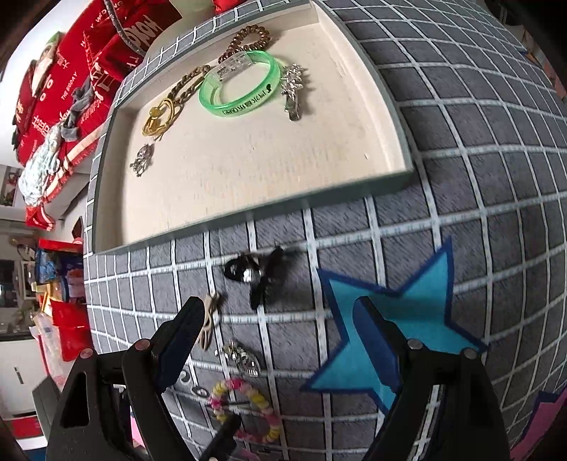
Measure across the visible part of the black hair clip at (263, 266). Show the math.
Real size ≈ 3.1 cm
Endpoints: (245, 282), (283, 250)
Apparent size = sqrt((283 - 245)^2 + (282 - 250)^2) = 50 px
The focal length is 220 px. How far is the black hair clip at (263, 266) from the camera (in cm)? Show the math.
Depth = focal length * real size / apparent size = 220 * 3.1 / 50 = 13.6 cm
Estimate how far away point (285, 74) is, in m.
0.139
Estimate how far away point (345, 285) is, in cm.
12.5
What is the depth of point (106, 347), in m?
0.234
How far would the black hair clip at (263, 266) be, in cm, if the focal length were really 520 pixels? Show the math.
Depth = focal length * real size / apparent size = 520 * 3.1 / 50 = 32.2 cm
